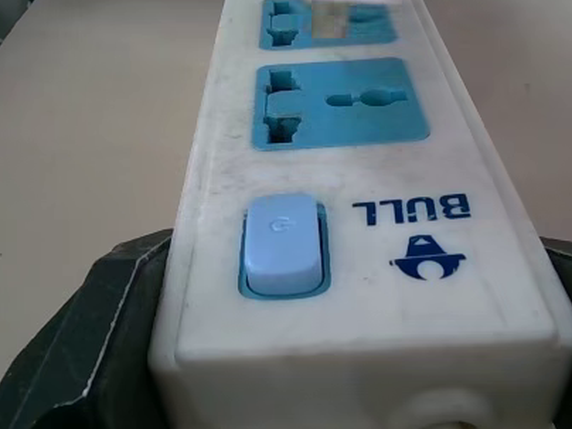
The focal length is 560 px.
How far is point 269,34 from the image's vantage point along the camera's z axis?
131mm

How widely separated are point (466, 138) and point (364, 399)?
0.047 m

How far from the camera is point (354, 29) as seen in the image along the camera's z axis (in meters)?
0.129

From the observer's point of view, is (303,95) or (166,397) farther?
(303,95)

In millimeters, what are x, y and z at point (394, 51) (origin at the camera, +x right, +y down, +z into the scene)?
(24, -35, 120)

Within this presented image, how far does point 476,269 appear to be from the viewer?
0.074 metres

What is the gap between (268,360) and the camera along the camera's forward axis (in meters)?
0.069

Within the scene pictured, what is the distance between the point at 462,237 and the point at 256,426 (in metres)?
0.039

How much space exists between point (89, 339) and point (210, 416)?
2.2cm

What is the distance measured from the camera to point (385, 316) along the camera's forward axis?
0.232 ft

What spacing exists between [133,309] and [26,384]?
1.4 centimetres

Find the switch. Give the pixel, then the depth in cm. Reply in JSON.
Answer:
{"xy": [285, 247], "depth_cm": 7.6}

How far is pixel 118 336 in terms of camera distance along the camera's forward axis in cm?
6.3

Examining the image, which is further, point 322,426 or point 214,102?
point 214,102

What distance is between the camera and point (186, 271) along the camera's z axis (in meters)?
0.078

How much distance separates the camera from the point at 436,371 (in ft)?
0.229

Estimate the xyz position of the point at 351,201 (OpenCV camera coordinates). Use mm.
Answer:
(10, -2, 85)

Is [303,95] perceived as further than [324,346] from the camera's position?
Yes
